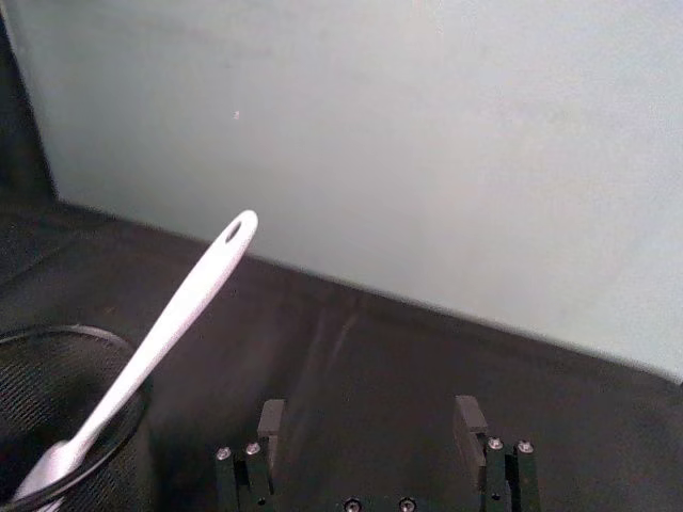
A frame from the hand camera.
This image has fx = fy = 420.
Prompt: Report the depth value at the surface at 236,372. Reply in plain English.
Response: The depth at the surface at 236,372 is 0.319 m.

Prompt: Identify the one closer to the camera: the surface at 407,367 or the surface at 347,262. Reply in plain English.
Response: In this photo, of the surface at 407,367 and the surface at 347,262, the one closer to the camera is the surface at 407,367.

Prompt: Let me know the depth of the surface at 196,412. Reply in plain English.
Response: The surface at 196,412 is at a depth of 0.289 m.

